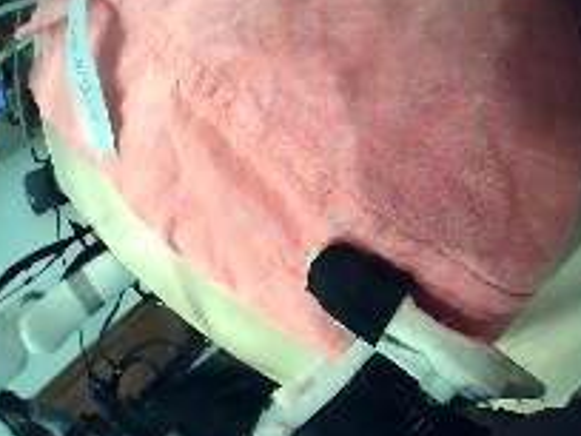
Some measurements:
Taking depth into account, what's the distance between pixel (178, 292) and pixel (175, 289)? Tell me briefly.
Roughly 0.5 cm in a straight line.
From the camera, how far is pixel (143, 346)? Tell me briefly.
It's roughly 61.4 cm from the lens.
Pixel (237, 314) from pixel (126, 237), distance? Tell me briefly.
About 19.7 cm.
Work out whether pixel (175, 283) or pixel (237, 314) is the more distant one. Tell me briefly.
That would be pixel (175, 283).
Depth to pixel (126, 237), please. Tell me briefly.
Roughly 24.7 cm.
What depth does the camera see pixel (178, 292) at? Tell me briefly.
Roughly 24.1 cm.
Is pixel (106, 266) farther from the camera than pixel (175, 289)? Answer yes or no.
yes
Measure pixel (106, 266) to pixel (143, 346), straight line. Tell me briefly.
My estimate is 49.3 cm.
